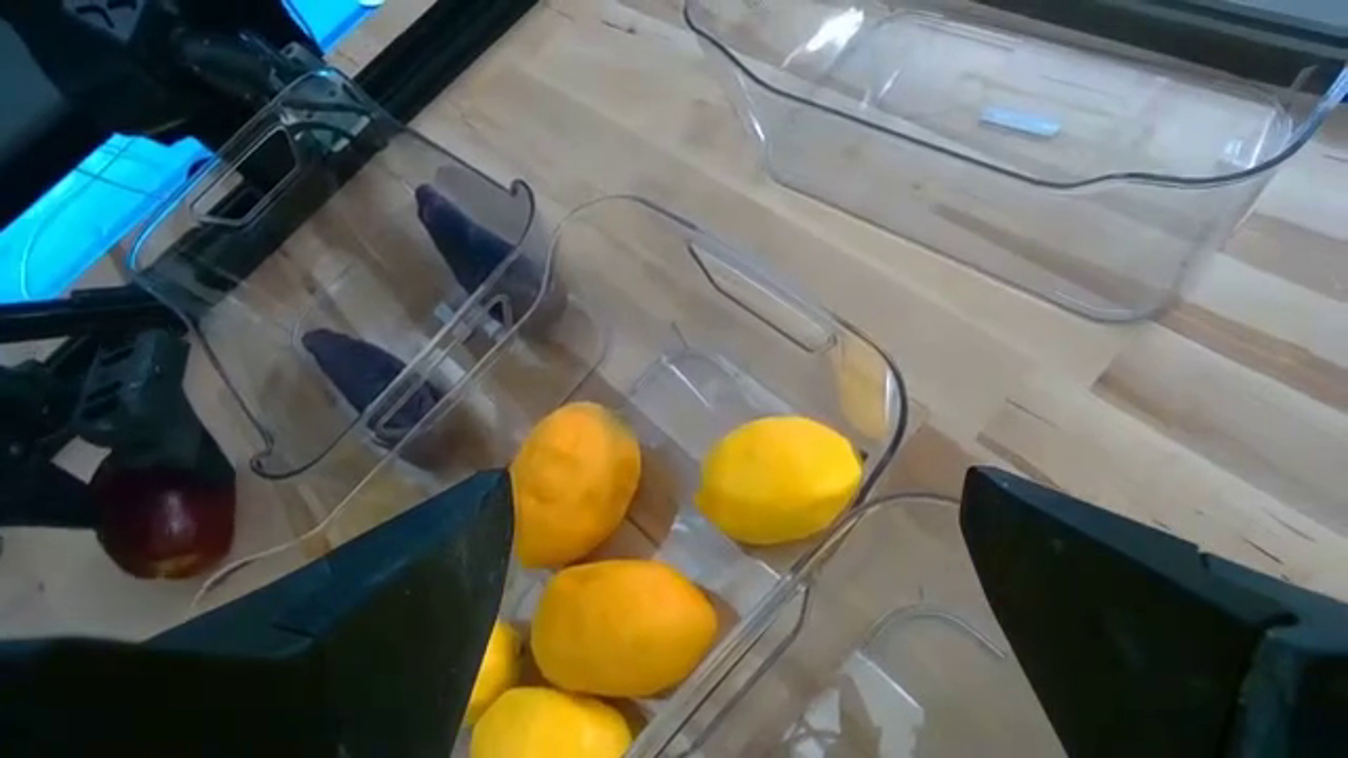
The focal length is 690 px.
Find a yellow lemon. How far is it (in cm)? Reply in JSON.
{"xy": [540, 723], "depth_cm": 26.4}
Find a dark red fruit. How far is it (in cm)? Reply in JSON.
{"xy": [165, 512], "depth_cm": 35.5}
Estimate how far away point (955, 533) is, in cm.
28.8
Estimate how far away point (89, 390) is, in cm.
31.7
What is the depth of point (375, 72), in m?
0.586
